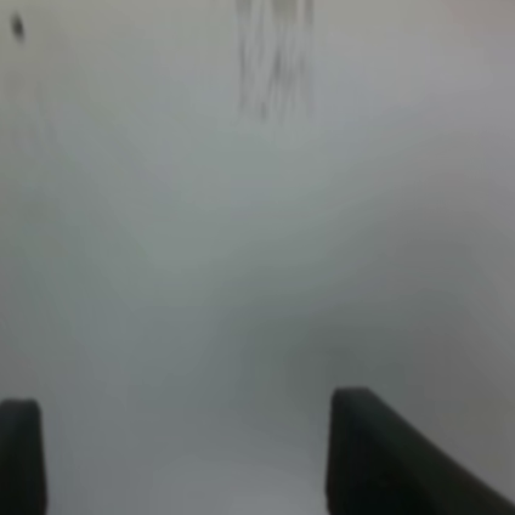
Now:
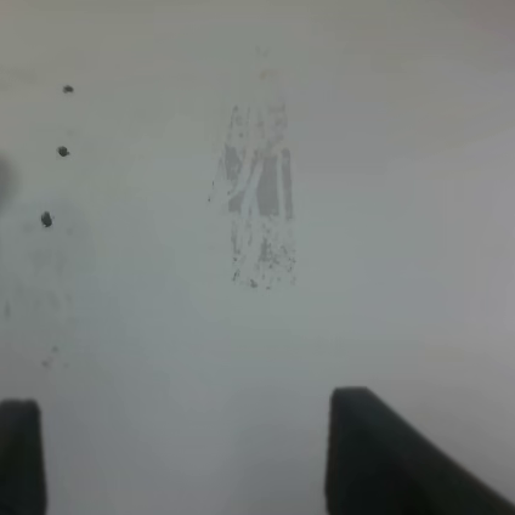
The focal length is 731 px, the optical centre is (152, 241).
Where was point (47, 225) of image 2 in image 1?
[19, 32]
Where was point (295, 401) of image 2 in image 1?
[307, 246]
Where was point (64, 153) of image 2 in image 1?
out of view
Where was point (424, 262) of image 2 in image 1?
[466, 76]
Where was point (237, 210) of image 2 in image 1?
[247, 9]
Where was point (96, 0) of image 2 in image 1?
out of view
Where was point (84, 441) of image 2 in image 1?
[73, 293]
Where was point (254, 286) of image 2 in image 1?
[263, 112]
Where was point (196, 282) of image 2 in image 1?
[196, 105]
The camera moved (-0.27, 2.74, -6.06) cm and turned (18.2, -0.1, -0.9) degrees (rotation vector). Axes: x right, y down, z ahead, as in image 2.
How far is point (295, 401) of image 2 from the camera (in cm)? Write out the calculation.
Same point in image 1: (307, 246)
Lens distortion: small
With the camera's turn undone = (307, 246) rotated by (-18.2, 0.1, 0.9) degrees = (315, 490)
Parallax in y = 490 - 401 = 89 px
Pixels from centre = 490 - 241 = 249 px
Depth = (focal length * move down - pixels from centre * move ahead) / parallax = (731 * 2.74 - 249 * (-6.06)) / 89 = (2002.94 - (-1508.94)) / 89 = 3511.88 / 89 = 39.5 cm
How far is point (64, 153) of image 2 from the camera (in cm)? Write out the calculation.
Same point in image 1: out of view, so can't triangulate
Estimated depth ~ 51.5 cm
